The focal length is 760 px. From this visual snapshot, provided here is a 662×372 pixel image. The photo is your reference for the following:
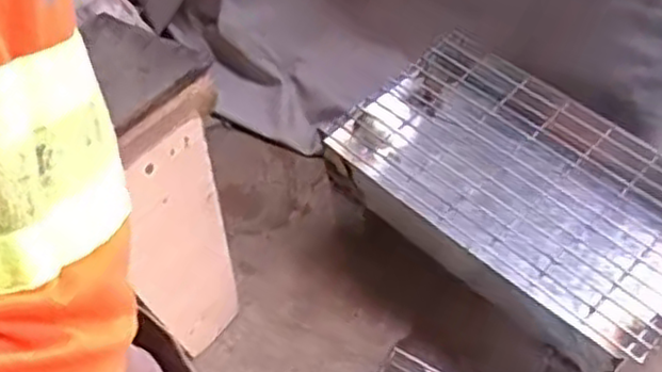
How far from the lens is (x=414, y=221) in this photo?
76.6 cm

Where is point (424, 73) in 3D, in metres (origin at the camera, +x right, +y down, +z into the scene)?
(0.108, -0.129, 0.871)

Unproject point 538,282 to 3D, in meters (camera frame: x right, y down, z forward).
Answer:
(0.195, 0.091, 0.703)

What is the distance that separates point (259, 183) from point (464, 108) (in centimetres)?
29.5

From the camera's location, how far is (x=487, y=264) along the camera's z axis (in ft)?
2.385

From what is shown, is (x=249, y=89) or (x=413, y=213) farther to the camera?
(x=249, y=89)

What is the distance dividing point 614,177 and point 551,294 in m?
0.158

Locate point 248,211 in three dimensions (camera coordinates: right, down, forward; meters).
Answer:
(-0.104, 0.033, 0.970)

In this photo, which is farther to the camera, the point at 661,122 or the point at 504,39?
the point at 504,39

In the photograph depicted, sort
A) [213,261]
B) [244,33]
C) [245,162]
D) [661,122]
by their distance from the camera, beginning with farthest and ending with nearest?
[244,33], [245,162], [661,122], [213,261]

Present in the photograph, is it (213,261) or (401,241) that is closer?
(213,261)

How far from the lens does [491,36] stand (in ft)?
3.616

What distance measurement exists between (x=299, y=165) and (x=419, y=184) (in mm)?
283

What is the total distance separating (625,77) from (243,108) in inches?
20.49

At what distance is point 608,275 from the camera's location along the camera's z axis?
70.0cm

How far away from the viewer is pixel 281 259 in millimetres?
912

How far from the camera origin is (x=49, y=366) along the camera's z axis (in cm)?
18.2

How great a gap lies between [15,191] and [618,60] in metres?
0.761

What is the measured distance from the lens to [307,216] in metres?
0.949

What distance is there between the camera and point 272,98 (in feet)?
3.584

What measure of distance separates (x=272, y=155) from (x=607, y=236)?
18.43 inches

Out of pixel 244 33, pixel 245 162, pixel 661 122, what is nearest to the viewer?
pixel 661 122

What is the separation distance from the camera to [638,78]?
0.802 metres
